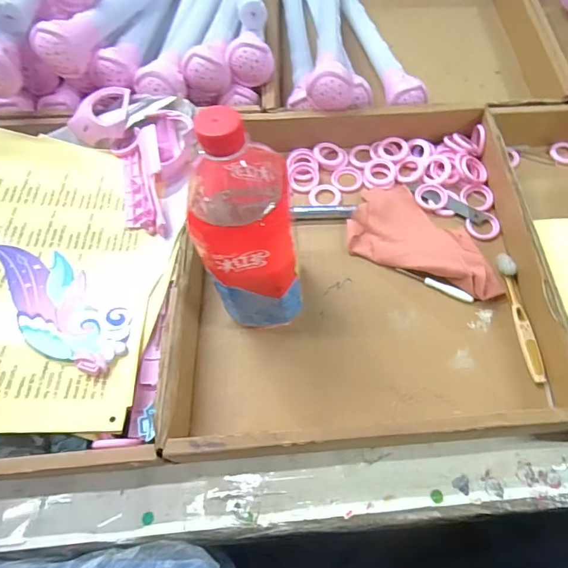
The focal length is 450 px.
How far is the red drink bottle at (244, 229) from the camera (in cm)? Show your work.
Edges: (226, 106), (251, 326)
True size across the view ≈ 18.0 cm
Apparent size = sqrt((251 - 226)^2 + (326 - 106)^2) = 221 px
Depth = focal length * true size / apparent size = 450 * 18.0 / 221 = 36.7 cm
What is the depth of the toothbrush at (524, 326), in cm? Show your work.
Edges: (503, 253), (541, 384)
True size across the view ≈ 13.8 cm
Apparent size = sqrt((541 - 503)^2 + (384 - 253)^2) = 136 px
Depth = focal length * true size / apparent size = 450 * 13.8 / 136 = 45.7 cm
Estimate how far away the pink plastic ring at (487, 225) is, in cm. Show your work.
Edges: (464, 227), (500, 227)
True size across the view ≈ 4.1 cm
Apparent size = 500 - 464 = 36 px
Depth = focal length * true size / apparent size = 450 * 4.1 / 36 = 51.2 cm
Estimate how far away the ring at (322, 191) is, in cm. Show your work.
Edges: (307, 195), (342, 195)
True size across the view ≈ 4.1 cm
Apparent size = 342 - 307 = 35 px
Depth = focal length * true size / apparent size = 450 * 4.1 / 35 = 52.7 cm
